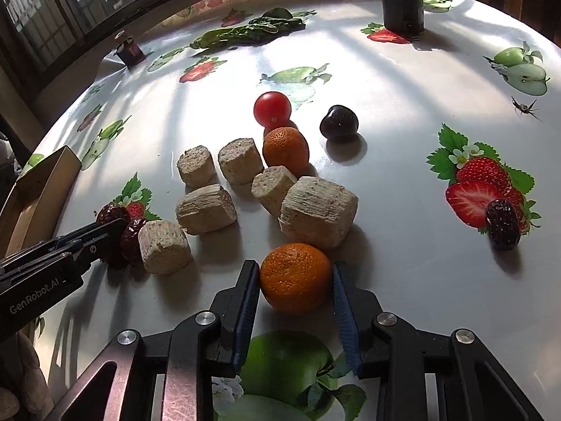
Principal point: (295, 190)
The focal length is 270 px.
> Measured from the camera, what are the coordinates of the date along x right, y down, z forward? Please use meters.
(0.101, 0.012, 0.097)
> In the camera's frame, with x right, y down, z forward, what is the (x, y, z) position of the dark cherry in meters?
(0.029, -0.048, 0.159)
